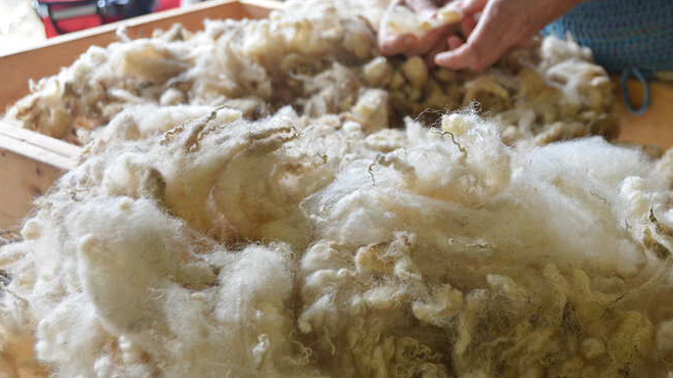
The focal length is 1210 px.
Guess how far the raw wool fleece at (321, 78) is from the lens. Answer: About 1.164 m.
